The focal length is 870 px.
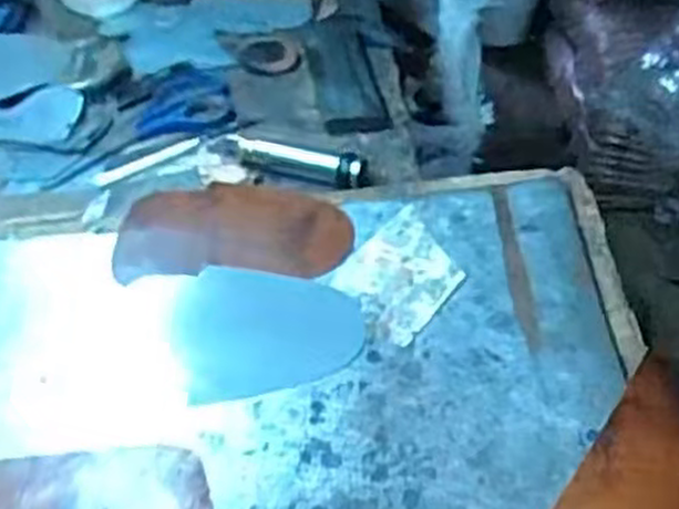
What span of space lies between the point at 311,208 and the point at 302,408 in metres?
0.16

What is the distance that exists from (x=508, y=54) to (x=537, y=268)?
1.84 meters

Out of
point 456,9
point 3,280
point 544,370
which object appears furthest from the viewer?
point 456,9

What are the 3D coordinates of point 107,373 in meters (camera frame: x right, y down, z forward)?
(-0.144, 0.074, 0.547)

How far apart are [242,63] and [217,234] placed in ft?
0.79

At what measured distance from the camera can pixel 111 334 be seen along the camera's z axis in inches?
22.28

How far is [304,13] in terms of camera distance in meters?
0.89

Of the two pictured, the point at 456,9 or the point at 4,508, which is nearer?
the point at 4,508

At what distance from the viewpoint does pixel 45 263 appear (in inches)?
24.16

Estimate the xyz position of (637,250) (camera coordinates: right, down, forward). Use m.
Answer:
(0.620, -0.008, 1.796)

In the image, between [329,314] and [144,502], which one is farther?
[329,314]

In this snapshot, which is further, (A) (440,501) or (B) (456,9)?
(B) (456,9)

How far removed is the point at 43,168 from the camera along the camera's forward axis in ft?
2.35

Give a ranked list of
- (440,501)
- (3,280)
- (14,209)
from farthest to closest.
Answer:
(14,209)
(3,280)
(440,501)

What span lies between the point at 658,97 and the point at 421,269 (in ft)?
4.36

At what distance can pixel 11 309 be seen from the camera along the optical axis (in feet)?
1.94

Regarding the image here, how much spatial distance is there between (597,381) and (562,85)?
1731 millimetres

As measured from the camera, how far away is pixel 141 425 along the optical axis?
516 mm

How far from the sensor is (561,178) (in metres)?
0.63

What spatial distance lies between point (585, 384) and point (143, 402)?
264 mm

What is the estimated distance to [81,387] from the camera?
0.54m

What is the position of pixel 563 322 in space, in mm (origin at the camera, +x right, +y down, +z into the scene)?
(139, 42, 539)

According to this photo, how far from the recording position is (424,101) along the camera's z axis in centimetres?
116.4
